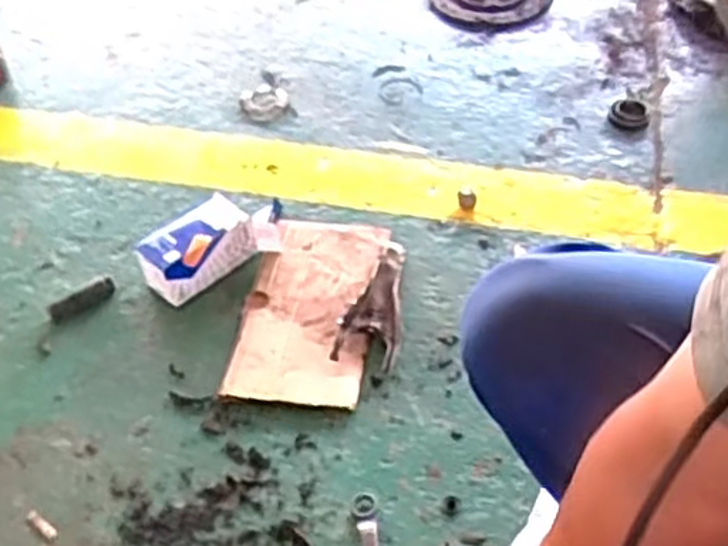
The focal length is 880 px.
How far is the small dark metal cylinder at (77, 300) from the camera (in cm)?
100.5
